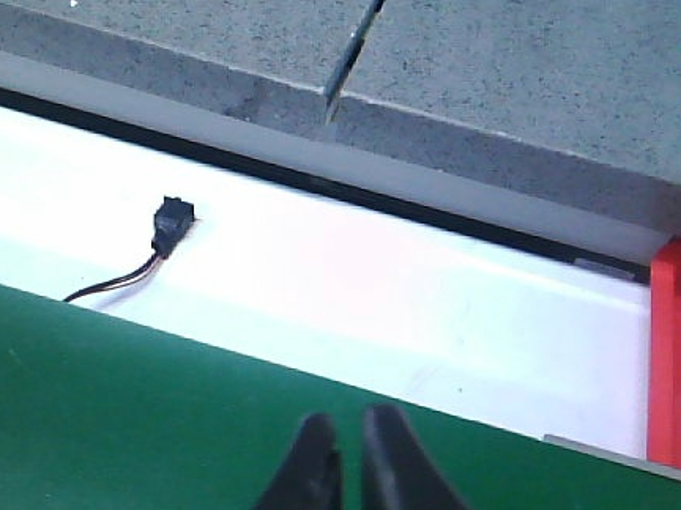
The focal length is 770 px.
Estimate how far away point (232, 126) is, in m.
0.51
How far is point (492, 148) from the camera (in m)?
0.45
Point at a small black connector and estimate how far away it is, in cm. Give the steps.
Position in the image: (175, 218)
Edges: (156, 251), (183, 201)
Size in pixels = √((183 − 156)² + (251 − 201)²) = 57 px
True size ≈ 3.7 cm
Depth = focal length × true size ÷ size in pixels = 770 × 3.7 ÷ 57 = 50.0 cm
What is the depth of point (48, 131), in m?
0.54
